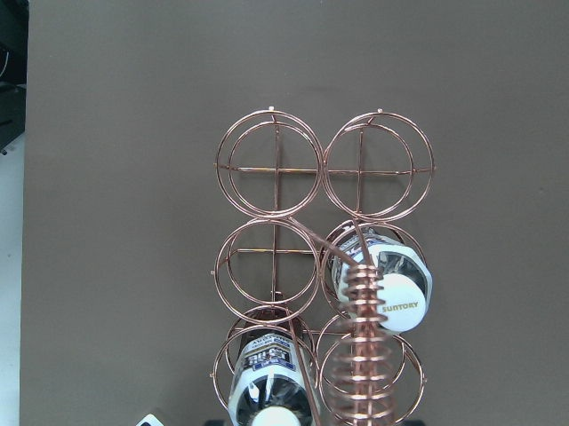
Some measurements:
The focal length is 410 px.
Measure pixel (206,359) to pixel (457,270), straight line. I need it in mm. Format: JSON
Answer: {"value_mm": 292}
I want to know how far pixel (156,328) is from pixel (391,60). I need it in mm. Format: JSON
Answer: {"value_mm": 387}
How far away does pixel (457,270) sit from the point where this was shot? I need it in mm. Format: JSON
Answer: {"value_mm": 444}
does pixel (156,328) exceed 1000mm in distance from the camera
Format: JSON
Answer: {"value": false}
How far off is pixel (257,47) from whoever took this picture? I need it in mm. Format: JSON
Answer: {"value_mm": 439}
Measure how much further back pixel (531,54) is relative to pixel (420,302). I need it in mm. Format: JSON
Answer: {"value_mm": 190}
